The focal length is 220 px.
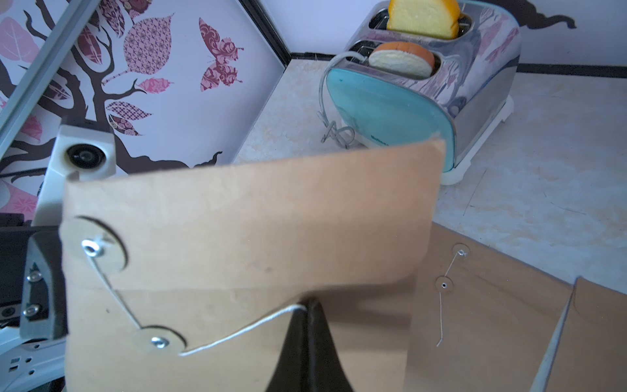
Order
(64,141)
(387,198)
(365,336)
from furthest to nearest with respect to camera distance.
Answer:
(64,141) > (365,336) > (387,198)

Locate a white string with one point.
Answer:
[237,334]

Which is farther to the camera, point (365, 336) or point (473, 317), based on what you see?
point (473, 317)

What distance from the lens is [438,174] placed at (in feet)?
0.213

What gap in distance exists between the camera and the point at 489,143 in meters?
0.387

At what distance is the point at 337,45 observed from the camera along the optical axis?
0.660 m

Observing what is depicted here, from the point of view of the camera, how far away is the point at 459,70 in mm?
270

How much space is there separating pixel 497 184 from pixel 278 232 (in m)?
0.436

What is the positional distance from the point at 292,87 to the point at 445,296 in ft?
2.155

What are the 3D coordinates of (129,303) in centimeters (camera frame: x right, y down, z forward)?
(-7.2, 4.4, 9.0)

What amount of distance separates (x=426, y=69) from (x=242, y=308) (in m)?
0.330

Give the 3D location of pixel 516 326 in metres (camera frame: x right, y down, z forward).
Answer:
(0.285, 0.174, 0.297)

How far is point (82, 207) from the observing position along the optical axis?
74 mm

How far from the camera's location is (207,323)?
0.092 m

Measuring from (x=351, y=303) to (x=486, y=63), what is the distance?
0.333m

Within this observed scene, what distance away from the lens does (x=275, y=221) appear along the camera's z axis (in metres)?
0.072

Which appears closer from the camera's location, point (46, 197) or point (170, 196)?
point (170, 196)

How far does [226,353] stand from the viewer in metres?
0.099
